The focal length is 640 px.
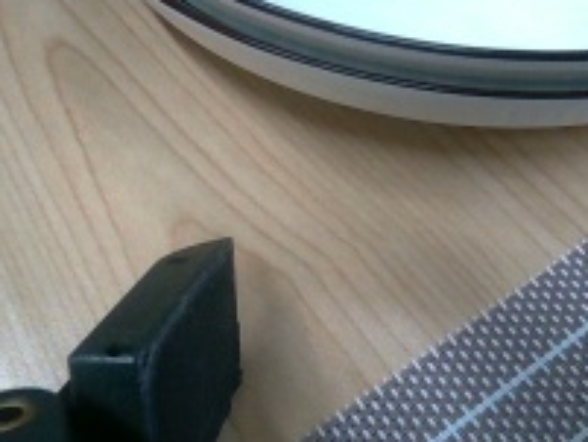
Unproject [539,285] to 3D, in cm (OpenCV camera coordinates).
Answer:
(4.4, 1.1, 10.8)

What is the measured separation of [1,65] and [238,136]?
5.8 centimetres

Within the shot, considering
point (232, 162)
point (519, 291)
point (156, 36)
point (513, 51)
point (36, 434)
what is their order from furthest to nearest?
1. point (156, 36)
2. point (232, 162)
3. point (519, 291)
4. point (513, 51)
5. point (36, 434)

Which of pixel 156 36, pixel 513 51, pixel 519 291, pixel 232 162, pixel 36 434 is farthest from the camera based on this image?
pixel 156 36

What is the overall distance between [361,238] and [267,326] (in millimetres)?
24

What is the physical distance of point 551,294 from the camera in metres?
0.107

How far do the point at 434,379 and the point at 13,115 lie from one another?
0.334 ft

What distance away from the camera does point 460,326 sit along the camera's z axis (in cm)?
10.6

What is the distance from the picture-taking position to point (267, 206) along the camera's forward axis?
0.123 metres

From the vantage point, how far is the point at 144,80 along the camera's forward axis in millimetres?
144

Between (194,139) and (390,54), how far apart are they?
2.18 inches

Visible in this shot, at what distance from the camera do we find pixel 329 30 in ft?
0.297

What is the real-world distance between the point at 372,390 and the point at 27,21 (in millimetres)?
118

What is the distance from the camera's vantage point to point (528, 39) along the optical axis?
0.128 metres

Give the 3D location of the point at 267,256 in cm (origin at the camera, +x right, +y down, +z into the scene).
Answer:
(-0.4, 0.6, 11.7)

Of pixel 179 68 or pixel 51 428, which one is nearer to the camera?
pixel 51 428

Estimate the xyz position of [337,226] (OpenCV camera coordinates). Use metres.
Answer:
(0.008, 0.001, 0.119)

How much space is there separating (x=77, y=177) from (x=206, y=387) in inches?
2.59

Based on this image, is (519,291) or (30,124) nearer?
(519,291)

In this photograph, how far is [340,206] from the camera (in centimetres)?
12.1

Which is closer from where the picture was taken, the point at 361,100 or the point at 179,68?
the point at 361,100

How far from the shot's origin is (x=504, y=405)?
97 millimetres

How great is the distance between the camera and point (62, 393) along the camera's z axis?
0.237 ft
